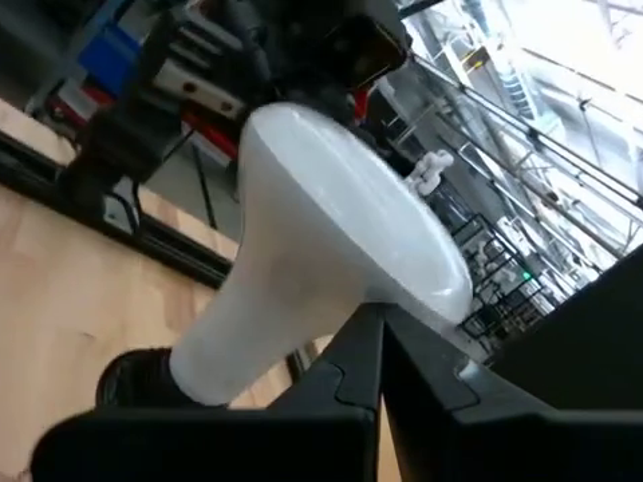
Question: Along the viewing direction, how far away is the point at (26, 201)? No need to be exact. Answer in a sentence.
Answer: That's 486 mm.

Question: Along the viewing direction, how far away is the point at (300, 204)? No need to be exact. Answer in a sentence.
Answer: That's 116 mm.

Question: Along the viewing direction, how far away is the point at (441, 72)? No need to be exact. Answer in a sentence.
Answer: That's 5015 mm.

Question: Along the viewing direction, how far away is the point at (346, 281)? No need to be exact. Answer in a sentence.
Answer: That's 121 mm.

